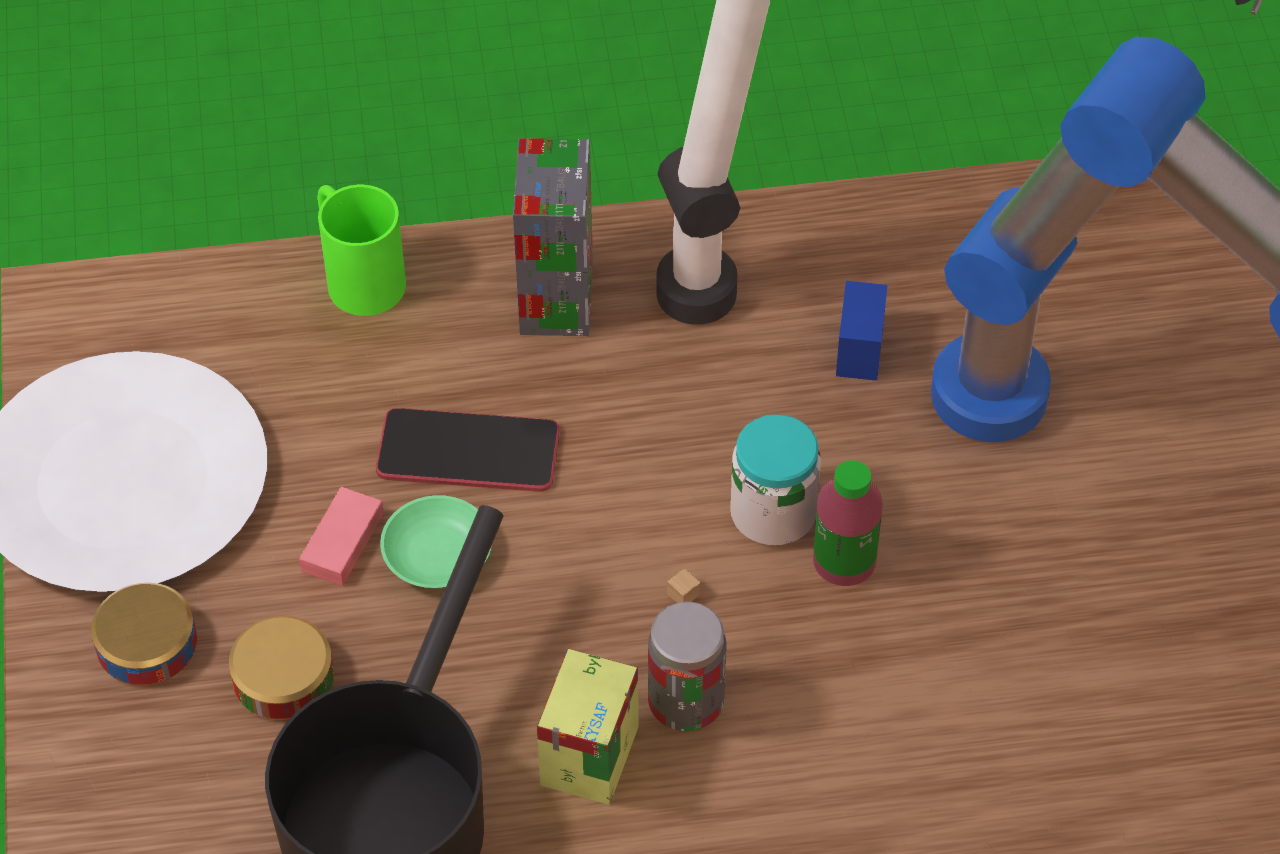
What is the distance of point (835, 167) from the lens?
359.6 centimetres

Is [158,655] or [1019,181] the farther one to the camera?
[1019,181]

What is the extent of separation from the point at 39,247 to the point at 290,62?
0.42m

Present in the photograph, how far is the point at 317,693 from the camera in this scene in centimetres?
240.5

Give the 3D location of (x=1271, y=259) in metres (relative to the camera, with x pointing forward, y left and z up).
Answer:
(2.303, -0.500, 0.133)

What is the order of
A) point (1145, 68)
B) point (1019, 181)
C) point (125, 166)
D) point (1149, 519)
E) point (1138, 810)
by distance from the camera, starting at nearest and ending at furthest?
1. point (1145, 68)
2. point (1138, 810)
3. point (1149, 519)
4. point (1019, 181)
5. point (125, 166)

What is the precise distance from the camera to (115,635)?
2.42 meters

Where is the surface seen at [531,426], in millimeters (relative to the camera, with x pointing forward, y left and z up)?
(2584, 96, 0)

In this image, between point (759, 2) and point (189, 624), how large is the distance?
700 mm

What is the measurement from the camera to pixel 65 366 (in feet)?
8.56

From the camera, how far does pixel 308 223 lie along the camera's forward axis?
11.629 ft

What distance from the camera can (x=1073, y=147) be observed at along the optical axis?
2.24m

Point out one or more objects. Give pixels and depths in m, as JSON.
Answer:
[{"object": "mug", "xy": [361, 248], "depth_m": 2.593}, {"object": "bottle", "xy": [847, 526], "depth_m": 2.422}]

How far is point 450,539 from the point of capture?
2518 mm

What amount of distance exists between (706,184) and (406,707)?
533 millimetres

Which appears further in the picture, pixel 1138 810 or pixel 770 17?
pixel 770 17

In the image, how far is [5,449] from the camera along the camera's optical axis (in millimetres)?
2563

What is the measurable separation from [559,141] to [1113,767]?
0.73m
